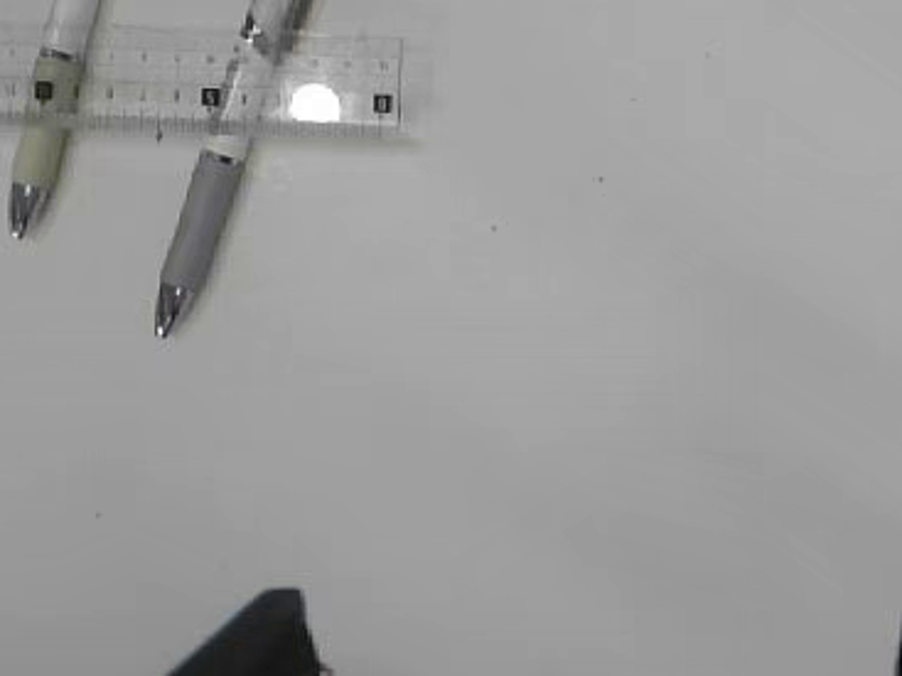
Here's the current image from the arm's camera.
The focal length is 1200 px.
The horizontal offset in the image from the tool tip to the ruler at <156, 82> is 5 in left.
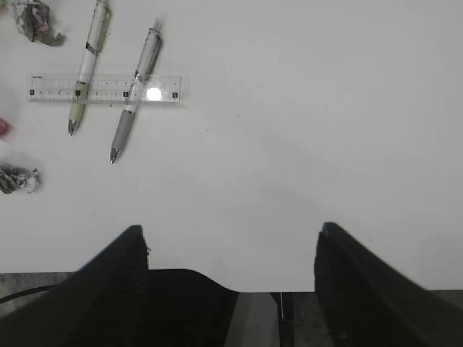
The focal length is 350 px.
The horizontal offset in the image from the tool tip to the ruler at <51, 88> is 7 in left.
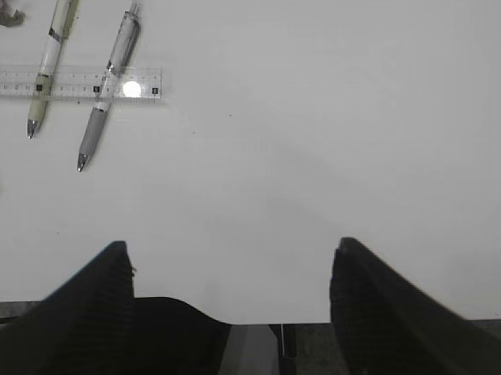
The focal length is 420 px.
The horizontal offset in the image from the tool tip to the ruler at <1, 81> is 7 in left.
